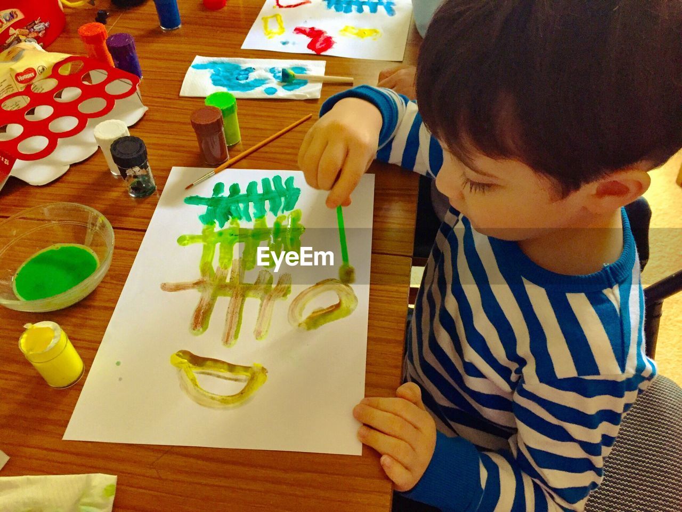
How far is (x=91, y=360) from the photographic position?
575mm

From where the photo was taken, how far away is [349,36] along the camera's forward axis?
1011mm

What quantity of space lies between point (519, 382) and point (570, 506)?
14cm

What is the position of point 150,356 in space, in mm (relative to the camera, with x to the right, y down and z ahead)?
(-212, 112, 578)

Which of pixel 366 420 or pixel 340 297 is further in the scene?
pixel 340 297

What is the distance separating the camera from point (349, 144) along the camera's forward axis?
711 millimetres

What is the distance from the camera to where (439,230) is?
83cm

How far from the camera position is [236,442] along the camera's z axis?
1.68 feet

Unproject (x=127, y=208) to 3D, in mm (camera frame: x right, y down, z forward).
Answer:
(-301, -66, 730)

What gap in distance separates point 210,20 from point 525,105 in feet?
2.73

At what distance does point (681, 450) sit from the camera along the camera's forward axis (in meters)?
0.68

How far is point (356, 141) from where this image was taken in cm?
71

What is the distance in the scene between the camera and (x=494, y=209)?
1.78 feet

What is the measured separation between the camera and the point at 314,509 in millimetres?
472

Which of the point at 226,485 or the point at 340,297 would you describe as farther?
the point at 340,297

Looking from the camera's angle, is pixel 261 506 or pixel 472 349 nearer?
pixel 261 506

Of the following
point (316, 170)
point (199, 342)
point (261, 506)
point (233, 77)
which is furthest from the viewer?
point (233, 77)

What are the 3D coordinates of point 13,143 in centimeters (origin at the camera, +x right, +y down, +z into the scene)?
(-49, -17, 77)

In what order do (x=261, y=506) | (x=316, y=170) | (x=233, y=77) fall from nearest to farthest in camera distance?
(x=261, y=506) → (x=316, y=170) → (x=233, y=77)

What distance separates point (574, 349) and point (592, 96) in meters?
0.27

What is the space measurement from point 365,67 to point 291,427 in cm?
68

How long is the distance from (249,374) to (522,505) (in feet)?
1.09

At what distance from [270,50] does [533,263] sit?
664 millimetres
